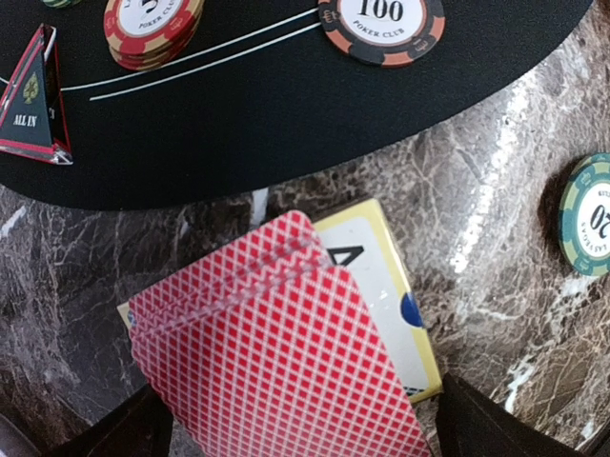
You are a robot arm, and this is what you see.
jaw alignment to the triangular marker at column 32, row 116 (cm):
left: 11.8, then up: 9.0
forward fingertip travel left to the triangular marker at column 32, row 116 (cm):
5.3
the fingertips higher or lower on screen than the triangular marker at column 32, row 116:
lower
